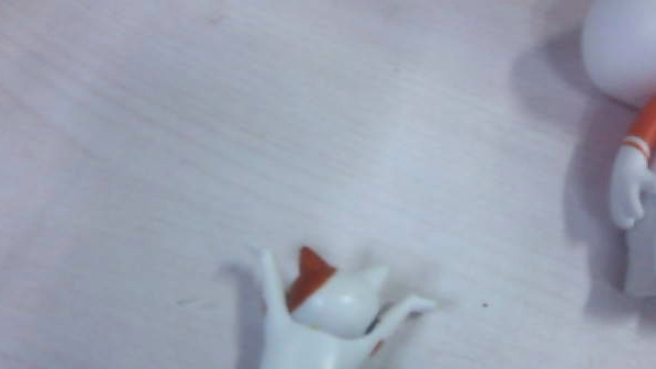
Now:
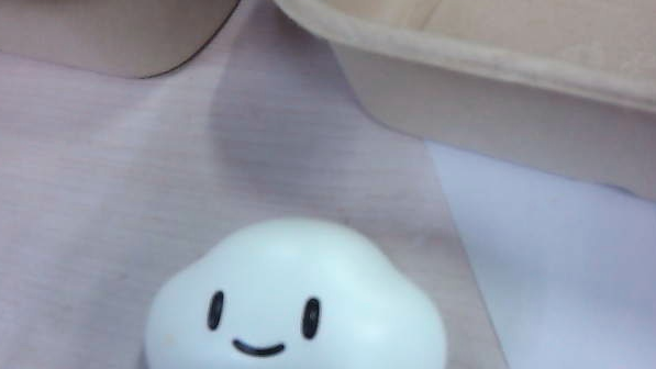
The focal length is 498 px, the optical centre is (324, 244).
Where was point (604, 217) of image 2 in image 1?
out of view
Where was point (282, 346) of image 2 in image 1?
out of view
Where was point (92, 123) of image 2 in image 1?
out of view
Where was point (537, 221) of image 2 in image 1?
out of view
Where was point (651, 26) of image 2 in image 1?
out of view
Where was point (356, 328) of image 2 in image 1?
out of view
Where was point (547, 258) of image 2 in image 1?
out of view
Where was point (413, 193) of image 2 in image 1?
out of view
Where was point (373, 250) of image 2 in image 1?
out of view
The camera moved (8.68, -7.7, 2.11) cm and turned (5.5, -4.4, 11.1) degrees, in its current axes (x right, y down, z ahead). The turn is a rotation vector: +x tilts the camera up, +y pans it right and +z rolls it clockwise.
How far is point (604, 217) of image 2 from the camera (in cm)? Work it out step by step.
Match in image 1: out of view, so can't triangulate
Depth by eye ~ 12.0 cm
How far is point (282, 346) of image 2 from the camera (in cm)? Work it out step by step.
Match in image 1: out of view, so can't triangulate
Depth by eye ~ 8.5 cm
